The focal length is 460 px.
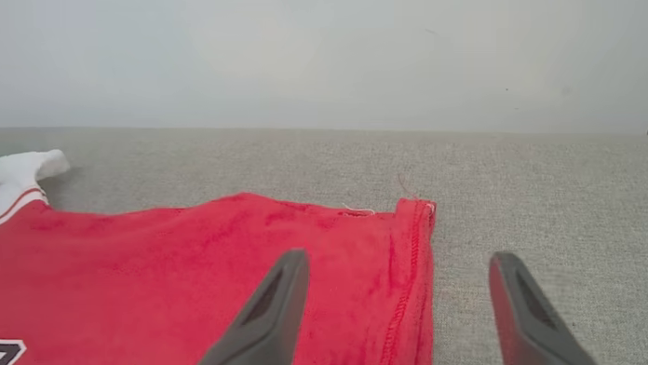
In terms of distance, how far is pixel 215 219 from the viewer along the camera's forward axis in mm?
290

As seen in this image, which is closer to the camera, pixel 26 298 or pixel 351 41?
pixel 26 298

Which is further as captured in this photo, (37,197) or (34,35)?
(34,35)

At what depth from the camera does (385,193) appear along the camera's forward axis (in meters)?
0.30

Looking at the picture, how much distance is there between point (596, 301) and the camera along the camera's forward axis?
206mm

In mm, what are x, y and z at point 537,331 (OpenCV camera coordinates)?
(39, 27, 78)

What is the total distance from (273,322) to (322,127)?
50.9cm

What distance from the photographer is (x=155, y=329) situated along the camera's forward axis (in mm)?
236

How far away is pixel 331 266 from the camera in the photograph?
246 millimetres

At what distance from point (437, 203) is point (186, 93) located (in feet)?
1.36

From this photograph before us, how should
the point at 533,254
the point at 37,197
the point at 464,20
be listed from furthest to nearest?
the point at 464,20 > the point at 37,197 > the point at 533,254

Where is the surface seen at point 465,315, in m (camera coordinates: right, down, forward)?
(0.068, 0.064, 0.211)

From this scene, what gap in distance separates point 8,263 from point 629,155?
0.41 meters

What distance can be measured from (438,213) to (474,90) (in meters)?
0.28

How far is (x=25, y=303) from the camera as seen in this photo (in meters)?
0.27

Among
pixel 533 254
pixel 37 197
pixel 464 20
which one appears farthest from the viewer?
pixel 464 20

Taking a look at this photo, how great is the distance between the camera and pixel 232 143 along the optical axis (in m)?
0.39

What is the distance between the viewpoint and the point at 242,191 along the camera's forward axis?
12.75 inches

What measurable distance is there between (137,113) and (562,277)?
1.847 feet

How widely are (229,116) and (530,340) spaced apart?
0.56 metres

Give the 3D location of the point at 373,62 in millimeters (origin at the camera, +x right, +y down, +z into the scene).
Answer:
(56, -133, 519)

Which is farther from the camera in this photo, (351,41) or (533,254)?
(351,41)

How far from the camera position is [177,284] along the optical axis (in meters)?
0.26
